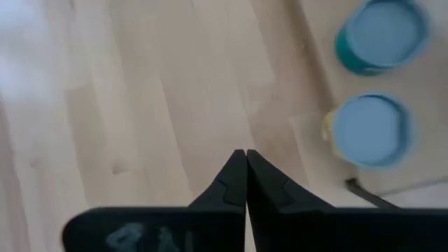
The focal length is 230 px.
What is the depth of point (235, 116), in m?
0.292
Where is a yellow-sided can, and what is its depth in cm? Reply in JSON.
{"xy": [372, 129], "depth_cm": 20.0}
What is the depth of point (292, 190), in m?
0.067
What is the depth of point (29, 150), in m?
0.327
